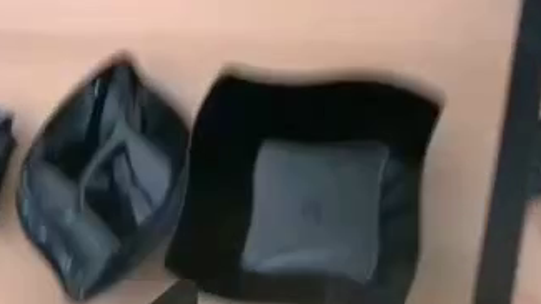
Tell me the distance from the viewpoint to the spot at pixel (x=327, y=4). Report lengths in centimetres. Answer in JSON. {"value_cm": 25.4}
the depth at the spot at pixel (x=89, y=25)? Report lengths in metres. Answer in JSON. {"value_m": 0.288}
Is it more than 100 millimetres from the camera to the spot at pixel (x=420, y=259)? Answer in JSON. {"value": true}
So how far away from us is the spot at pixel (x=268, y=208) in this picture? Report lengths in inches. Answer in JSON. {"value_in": 8.7}
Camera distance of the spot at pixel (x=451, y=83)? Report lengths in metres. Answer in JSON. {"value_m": 0.226}
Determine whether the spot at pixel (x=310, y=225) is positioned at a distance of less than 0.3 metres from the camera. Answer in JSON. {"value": true}
